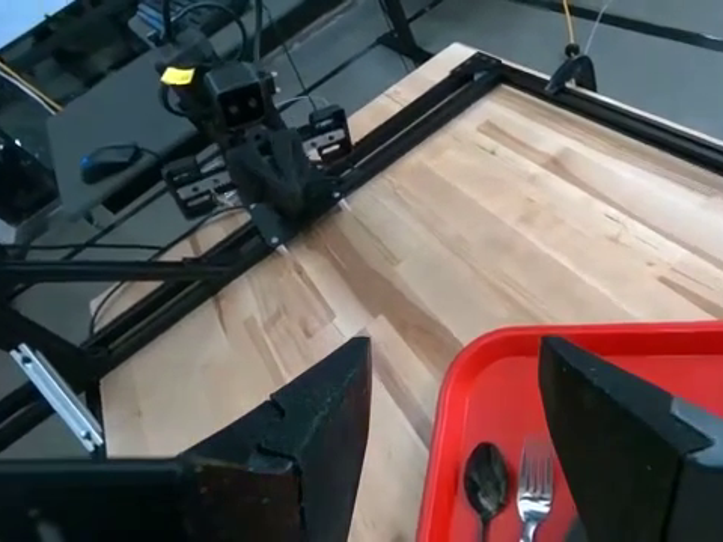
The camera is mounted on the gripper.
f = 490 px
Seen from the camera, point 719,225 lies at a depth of 0.44 m.
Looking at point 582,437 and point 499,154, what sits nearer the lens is point 582,437.
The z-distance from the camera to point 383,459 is 0.45 m.
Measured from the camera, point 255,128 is 0.48 m away.
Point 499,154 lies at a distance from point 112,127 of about 0.89 m.
